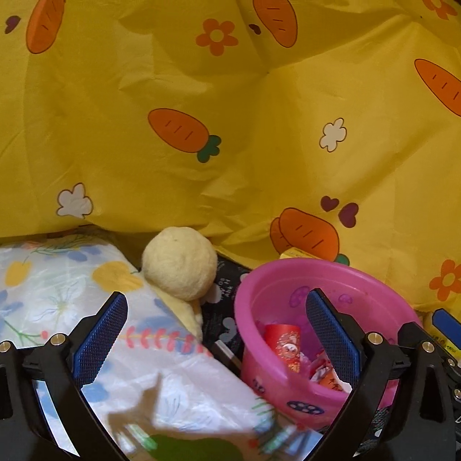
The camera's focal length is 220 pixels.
1. If the red wrapper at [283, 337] is nudged a bit to the right in the camera view, does the horizontal gap between it and the cream plush ball shrink?
no
2. If paper is unrolled rightward across the image from beyond both, which of the red wrapper or the cream plush ball vanishes under it first?
the cream plush ball
3. If a hook dragged the yellow carrot-print cloth at [346, 132] horizontally until it lined up with the picture's centre, would it move left or right?
left
4. If the image is read out row by row starting from the top, is the cream plush ball reached before the red wrapper?
yes
5. Which of the red wrapper or the cream plush ball sits with a smaller gap to the image's upper border?
the cream plush ball
